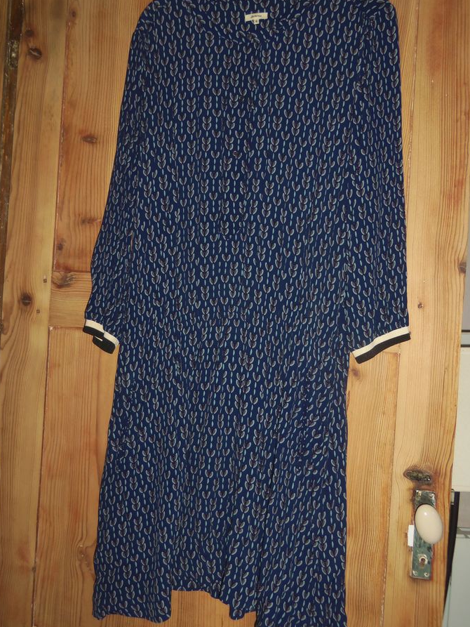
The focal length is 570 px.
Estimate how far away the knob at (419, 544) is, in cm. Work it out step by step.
Edge pixels: (423, 489), (418, 579)
Physical size ≈ 14.3 cm
Apparent size = sqrt((423 - 418)^2 + (579 - 489)^2) = 90 px
Depth = focal length * physical size / apparent size = 570 * 14.3 / 90 = 90.6 cm
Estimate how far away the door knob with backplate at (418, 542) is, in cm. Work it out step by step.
Edge pixels: (423, 489), (418, 579)
Physical size ≈ 14.3 cm
Apparent size = sqrt((423 - 418)^2 + (579 - 489)^2) = 90 px
Depth = focal length * physical size / apparent size = 570 * 14.3 / 90 = 90.6 cm
